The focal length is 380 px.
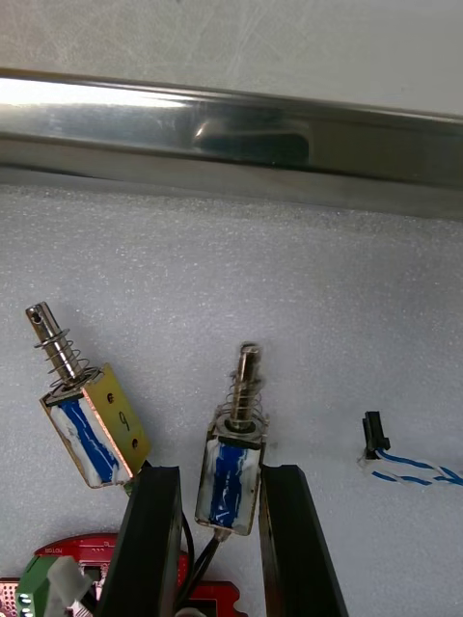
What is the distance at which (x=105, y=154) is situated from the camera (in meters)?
0.072

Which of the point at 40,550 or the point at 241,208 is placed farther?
the point at 40,550

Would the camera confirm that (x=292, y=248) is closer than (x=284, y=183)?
No

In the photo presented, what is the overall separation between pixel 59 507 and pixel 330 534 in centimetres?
9.0

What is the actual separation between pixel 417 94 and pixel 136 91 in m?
0.068

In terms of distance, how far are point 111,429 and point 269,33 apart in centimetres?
10.6

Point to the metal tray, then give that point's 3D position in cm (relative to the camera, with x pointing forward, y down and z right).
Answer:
(232,146), at (6.8, -2.7, 0.2)

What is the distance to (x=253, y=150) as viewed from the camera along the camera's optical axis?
2.67 inches

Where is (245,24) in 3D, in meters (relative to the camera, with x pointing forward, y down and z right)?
(0.089, -0.065, 0.006)

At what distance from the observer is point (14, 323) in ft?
0.357

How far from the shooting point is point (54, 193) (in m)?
0.099

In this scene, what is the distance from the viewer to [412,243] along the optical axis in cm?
9.8

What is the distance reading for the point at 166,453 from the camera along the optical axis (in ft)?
0.385

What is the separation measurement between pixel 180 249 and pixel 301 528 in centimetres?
7.1

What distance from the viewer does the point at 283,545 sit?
7.5 centimetres

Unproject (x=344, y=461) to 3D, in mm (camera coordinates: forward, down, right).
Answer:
(115, 49, 37)

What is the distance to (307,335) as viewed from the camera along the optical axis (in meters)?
0.105

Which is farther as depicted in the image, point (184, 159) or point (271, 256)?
point (271, 256)
